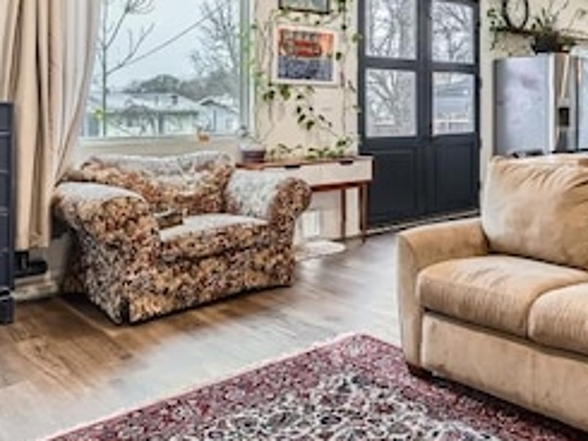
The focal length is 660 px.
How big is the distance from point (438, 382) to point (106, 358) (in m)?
1.52

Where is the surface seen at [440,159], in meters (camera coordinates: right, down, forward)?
(1.49, -0.62, 6.51)

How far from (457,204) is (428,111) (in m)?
1.07

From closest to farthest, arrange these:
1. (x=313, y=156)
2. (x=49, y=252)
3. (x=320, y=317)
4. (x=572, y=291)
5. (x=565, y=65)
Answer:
(x=572, y=291), (x=320, y=317), (x=49, y=252), (x=313, y=156), (x=565, y=65)

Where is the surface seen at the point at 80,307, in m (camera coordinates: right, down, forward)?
(-1.15, 0.45, 4.24)

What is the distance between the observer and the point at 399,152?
617 cm

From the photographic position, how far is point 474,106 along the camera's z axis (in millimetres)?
6691

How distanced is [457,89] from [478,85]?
0.30m

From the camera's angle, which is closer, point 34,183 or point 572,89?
point 34,183

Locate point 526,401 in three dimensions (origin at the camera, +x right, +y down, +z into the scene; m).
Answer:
(0.83, 0.63, 2.36)

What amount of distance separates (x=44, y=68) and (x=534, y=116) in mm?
4561

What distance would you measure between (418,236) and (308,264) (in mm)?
2079

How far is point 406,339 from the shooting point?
284cm

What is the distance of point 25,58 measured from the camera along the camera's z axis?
13.4 feet

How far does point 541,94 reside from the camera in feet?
21.0

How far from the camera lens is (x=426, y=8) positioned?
20.1ft

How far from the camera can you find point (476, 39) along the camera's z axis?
6.61 m

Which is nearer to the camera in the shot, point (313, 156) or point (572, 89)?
point (313, 156)

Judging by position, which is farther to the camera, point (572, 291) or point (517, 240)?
point (517, 240)

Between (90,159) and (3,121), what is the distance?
77 centimetres

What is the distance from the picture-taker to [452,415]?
2498mm

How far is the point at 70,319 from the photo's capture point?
4.01m

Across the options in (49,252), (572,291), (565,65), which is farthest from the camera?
(565,65)
